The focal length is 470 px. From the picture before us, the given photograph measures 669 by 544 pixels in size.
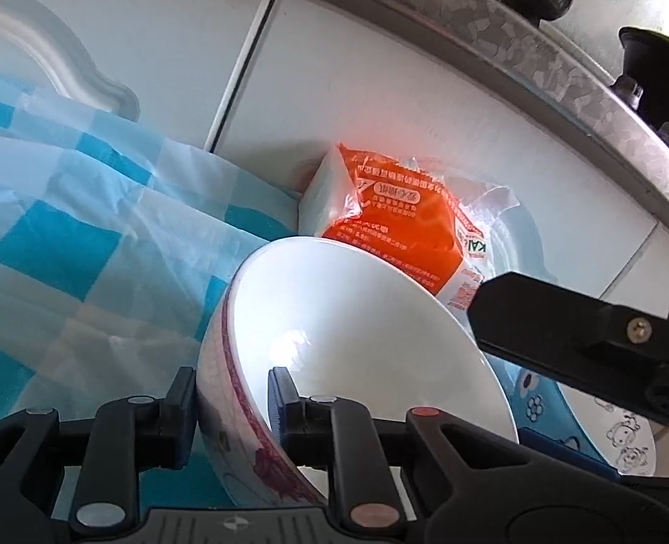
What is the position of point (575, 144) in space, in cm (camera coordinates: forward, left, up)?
(30.7, -18.6, 9.2)

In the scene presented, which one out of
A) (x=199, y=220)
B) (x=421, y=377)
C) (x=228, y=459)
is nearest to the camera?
(x=228, y=459)

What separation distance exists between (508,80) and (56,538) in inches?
12.06

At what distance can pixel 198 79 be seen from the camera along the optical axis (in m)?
0.26

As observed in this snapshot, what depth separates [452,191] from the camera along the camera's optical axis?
27.9cm

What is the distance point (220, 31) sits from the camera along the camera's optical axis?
24.5 centimetres

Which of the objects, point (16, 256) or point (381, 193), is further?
point (381, 193)

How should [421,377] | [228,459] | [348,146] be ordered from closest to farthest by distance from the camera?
[228,459] → [421,377] → [348,146]

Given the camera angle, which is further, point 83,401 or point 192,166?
point 192,166

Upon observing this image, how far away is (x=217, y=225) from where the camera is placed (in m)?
0.24

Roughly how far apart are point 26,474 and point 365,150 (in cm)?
25.3

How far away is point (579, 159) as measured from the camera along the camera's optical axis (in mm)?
323

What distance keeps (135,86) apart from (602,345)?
0.937 feet

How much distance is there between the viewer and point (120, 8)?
0.23 m

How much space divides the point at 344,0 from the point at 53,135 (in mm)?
188

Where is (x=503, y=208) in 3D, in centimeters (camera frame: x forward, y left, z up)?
(29.6, -11.5, 4.1)

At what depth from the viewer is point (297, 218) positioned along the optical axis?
0.29 m

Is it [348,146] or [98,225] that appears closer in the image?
[98,225]

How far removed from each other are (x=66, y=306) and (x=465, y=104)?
0.26m

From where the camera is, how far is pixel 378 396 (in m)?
0.19

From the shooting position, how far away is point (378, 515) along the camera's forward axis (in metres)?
0.06

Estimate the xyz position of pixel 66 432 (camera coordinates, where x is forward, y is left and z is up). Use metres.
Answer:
(0.079, 0.053, -0.034)

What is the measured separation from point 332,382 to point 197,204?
0.425 feet
